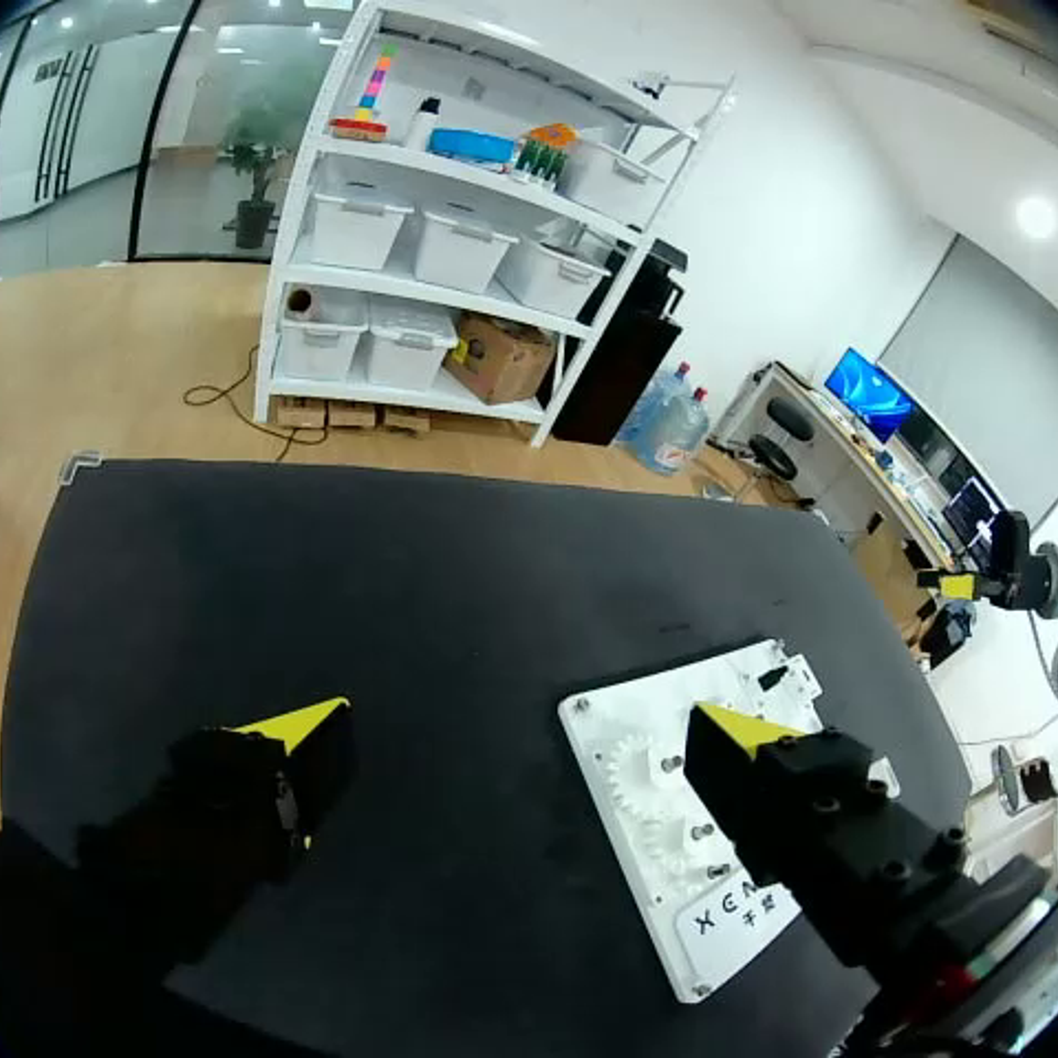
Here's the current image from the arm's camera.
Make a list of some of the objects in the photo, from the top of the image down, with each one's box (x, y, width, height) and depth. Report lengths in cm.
white metal shelf: [317, 137, 324, 105], 112.0 cm
white plastic bin: [558, 139, 108, 86], 110.1 cm
white plastic bin: [311, 183, 101, 86], 101.1 cm
white plastic bin: [414, 203, 104, 90], 115.4 cm
white metal shelf: [273, 234, 318, 105], 116.5 cm
white plastic bin: [498, 236, 113, 84], 132.2 cm
white plastic bin: [278, 289, 90, 92], 126.6 cm
white plastic bin: [366, 295, 92, 95], 140.2 cm
cardboard box: [443, 313, 112, 90], 152.1 cm
computer monitor: [827, 348, 88, 95], 228.6 cm
white metal shelf: [271, 355, 273, 70], 159.3 cm
large water bottle: [615, 361, 75, 84], 200.1 cm
large water bottle: [635, 388, 75, 86], 196.0 cm
black office chair: [703, 397, 110, 106], 191.1 cm
cardboard box: [276, 397, 50, 31], 136.6 cm
cardboard box: [328, 399, 49, 29], 143.7 cm
cardboard box: [384, 406, 46, 26], 153.5 cm
white gear board: [558, 639, 264, 364], 21.7 cm

